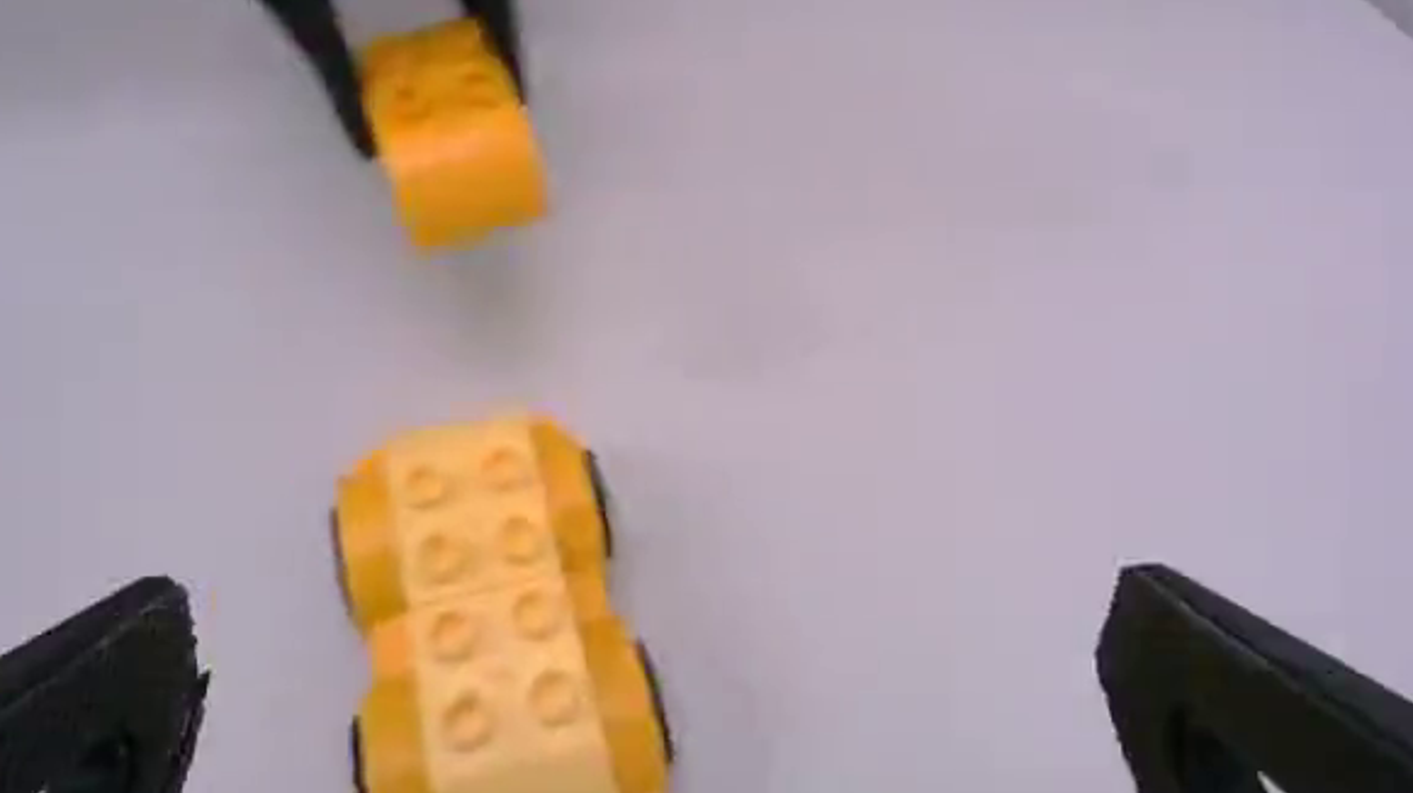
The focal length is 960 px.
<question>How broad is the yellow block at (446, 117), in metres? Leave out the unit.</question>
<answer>0.032</answer>
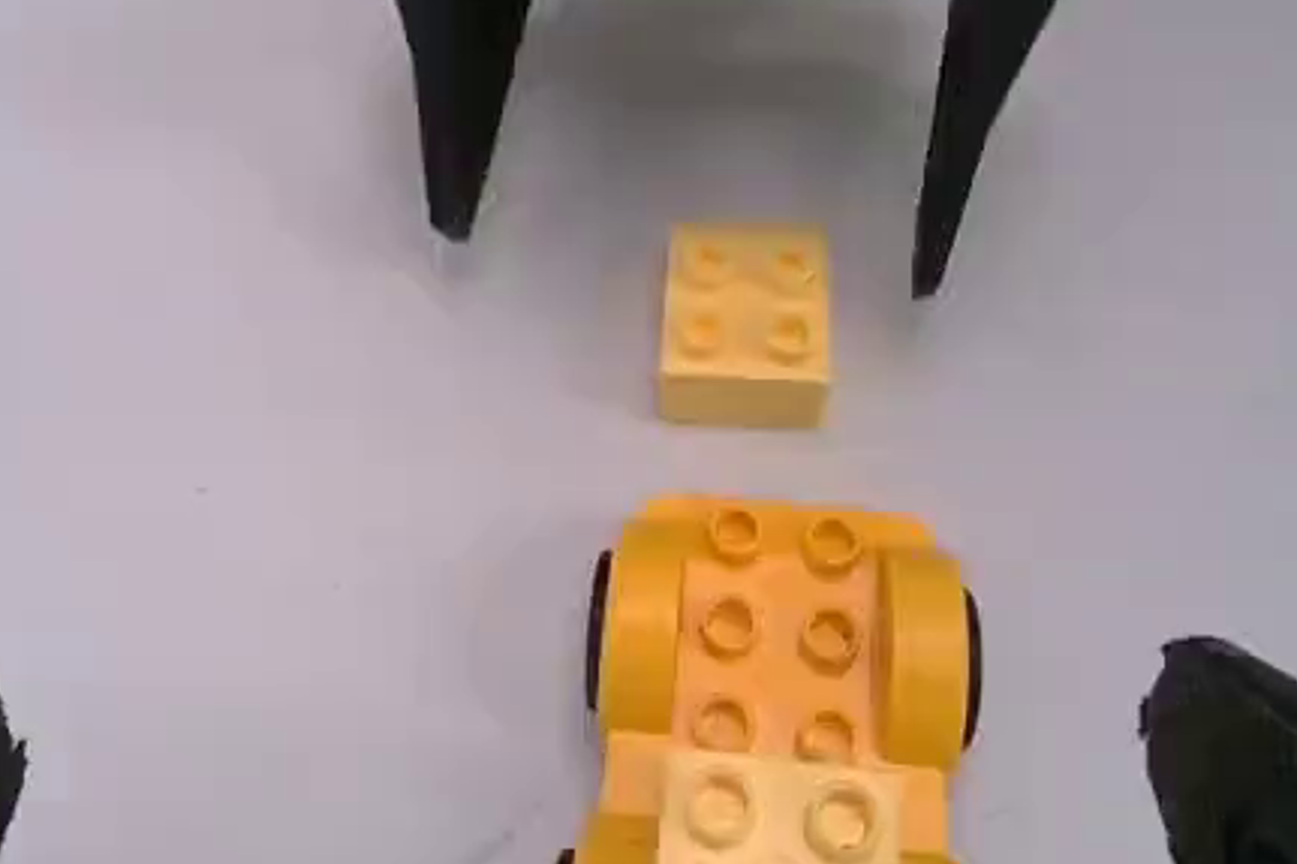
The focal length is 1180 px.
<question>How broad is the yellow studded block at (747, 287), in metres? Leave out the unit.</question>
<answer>0.031</answer>
